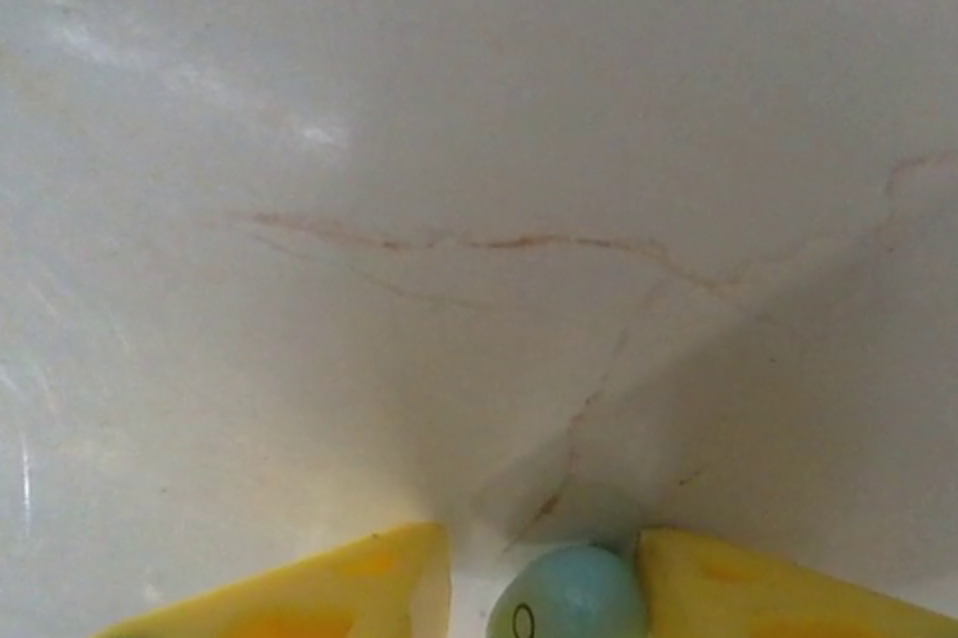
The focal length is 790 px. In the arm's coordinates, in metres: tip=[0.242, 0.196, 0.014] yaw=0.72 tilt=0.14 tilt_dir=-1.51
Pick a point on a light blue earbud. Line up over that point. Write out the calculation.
Light blue earbud: pixel (569, 629)
Going straight down, the gripper lands at: (545, 561)
Gap right in the picture ≈ 0.003 m
Gap up in the picture ≈ 0.005 m (measured parallel to the ground, though from here the point appears below the landing spot)
Picture right, in the arm's axes = (cos(yaw), sin(yaw)) = (cos(0.72), sin(0.72)) = (0.752, 0.659)
Picture up, in the arm's axes = (-sin(yaw), cos(yaw)) = (-0.659, 0.752)
Move = gap right × picture right + gap up × picture up = 0.003 × (0.752, 0.659) + 0.005 × (-0.659, 0.752) = (-0.001, 0.006) m
Target = tip + move = (0.242, 0.196) + (-0.001, 0.006) = (0.241, 0.202) m
Distance to move = √((-0.001)² + 0.006²) = 0.006 m
Lined up before moving (within 0.02 m)? 0.006 < 0.02, so yes
